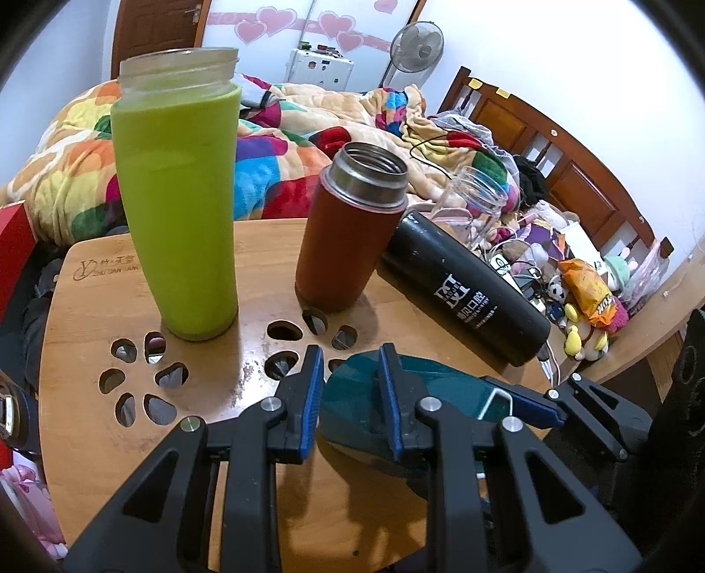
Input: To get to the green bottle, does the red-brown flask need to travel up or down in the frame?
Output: up
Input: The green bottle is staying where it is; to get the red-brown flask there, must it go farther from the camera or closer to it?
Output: closer
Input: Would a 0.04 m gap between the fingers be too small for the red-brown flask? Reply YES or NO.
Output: YES
